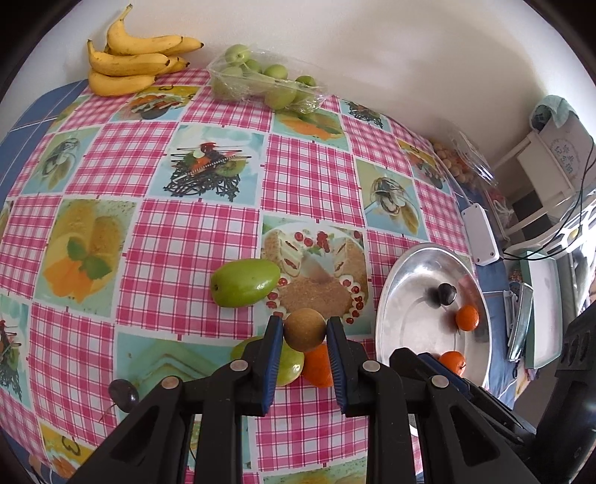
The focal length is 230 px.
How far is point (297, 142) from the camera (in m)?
0.275
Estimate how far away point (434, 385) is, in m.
0.061
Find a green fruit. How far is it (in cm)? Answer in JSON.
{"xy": [241, 283], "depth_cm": 16.0}
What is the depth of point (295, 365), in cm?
15.4
